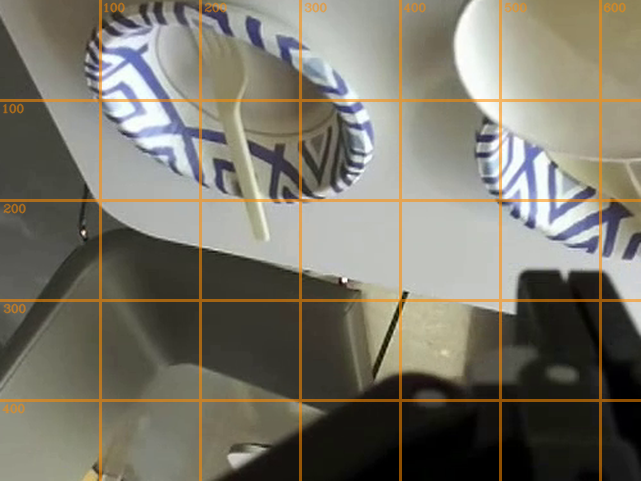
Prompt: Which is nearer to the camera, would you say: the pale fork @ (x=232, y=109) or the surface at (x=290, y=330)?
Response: pale fork @ (x=232, y=109)

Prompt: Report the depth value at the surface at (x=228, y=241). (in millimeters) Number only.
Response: 662

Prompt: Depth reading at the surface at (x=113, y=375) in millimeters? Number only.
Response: 1611

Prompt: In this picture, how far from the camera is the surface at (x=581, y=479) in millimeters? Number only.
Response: 95

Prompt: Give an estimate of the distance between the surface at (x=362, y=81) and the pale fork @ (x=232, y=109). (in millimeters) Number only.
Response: 71

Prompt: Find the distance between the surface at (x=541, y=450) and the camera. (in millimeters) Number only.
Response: 100

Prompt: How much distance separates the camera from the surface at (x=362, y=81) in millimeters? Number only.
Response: 479

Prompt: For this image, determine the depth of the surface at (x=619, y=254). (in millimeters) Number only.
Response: 487

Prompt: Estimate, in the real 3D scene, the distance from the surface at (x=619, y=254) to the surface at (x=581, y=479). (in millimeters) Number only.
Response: 413

